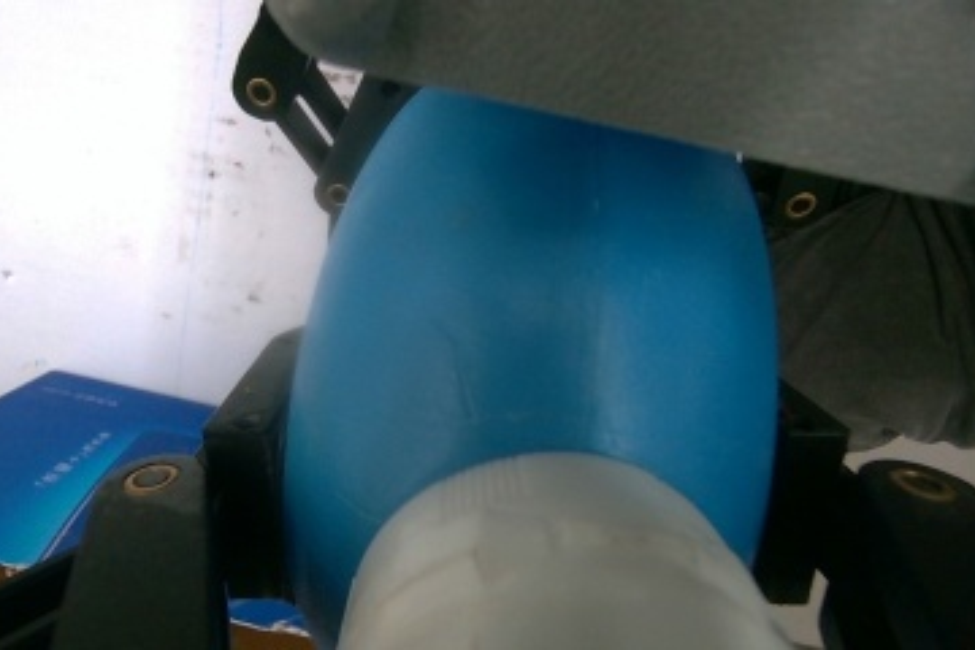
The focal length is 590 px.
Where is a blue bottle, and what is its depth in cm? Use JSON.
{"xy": [543, 318], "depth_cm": 6.5}
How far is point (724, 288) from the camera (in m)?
0.07
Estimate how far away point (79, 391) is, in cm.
36.2
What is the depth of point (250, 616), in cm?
23.5
